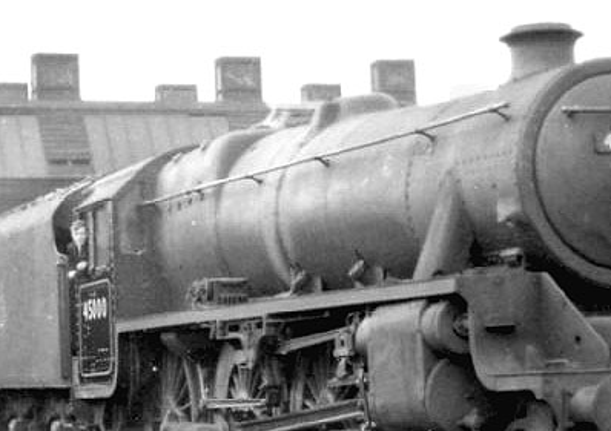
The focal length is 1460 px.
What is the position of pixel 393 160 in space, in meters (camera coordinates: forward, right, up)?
(10.11, 0.61, 0.38)

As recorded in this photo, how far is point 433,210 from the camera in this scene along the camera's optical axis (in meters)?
9.50

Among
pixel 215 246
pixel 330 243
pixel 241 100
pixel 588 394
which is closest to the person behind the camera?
pixel 588 394

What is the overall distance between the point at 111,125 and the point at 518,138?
2229 cm

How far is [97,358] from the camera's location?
1425 cm

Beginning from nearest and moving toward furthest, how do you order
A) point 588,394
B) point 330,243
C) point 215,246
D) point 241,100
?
point 588,394 < point 330,243 < point 215,246 < point 241,100

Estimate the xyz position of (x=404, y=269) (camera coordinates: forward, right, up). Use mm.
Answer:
(9993, 677, -368)

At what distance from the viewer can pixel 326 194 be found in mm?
10828

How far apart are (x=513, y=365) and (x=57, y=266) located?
7.58 metres

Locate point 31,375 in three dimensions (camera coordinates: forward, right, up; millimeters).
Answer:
(15916, -2940, -1716)

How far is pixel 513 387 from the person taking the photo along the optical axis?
27.3 ft

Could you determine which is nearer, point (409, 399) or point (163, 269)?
point (409, 399)

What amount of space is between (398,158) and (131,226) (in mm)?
4703

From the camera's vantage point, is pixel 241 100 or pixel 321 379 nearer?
pixel 321 379

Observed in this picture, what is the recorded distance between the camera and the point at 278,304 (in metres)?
10.8

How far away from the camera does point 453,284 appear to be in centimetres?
860

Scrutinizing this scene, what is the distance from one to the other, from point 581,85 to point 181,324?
15.2 feet

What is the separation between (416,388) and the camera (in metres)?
8.86

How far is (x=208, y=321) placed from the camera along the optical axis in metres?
12.0

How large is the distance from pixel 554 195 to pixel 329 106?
12.0 feet

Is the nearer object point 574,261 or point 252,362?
point 574,261

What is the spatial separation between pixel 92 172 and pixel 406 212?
1990cm

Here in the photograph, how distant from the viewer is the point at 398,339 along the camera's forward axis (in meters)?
9.12
